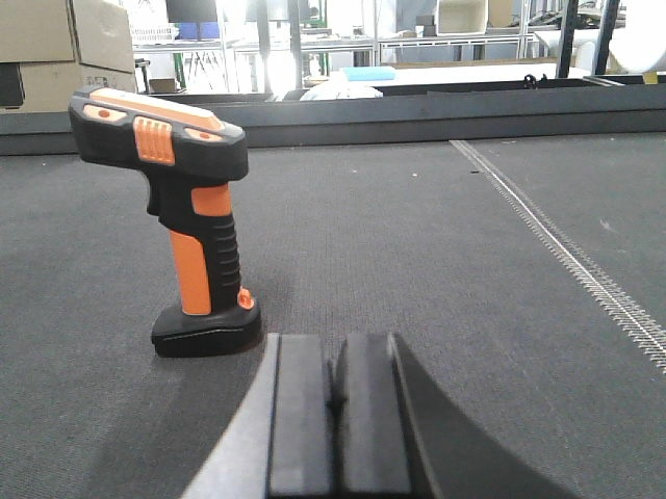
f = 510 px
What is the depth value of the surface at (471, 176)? 74.9 centimetres
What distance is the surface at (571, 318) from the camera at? 39.8 centimetres
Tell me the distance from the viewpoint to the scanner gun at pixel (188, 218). 34.3 centimetres
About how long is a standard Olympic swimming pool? A standard Olympic swimming pool is 50 metres long.
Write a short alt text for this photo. Handheld device standing near gripper fingers
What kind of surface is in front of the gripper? It is a broad, flat, dark grey surface with a pale stitched-looking line on the right.
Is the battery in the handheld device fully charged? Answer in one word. Unknown
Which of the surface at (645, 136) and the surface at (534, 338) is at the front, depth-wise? the surface at (534, 338)
